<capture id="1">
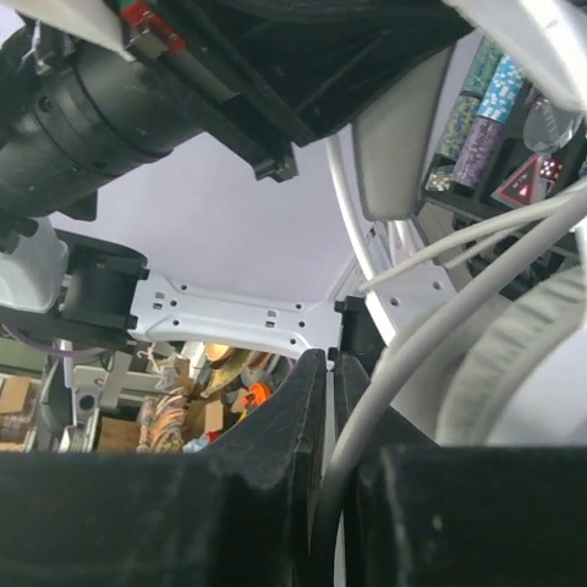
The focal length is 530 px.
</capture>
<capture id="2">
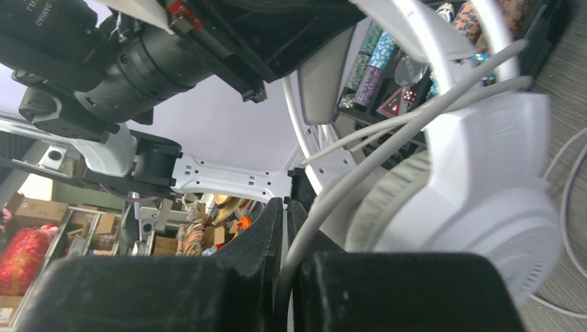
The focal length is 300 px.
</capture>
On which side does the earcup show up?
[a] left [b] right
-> b
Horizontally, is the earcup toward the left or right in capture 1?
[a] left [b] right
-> b
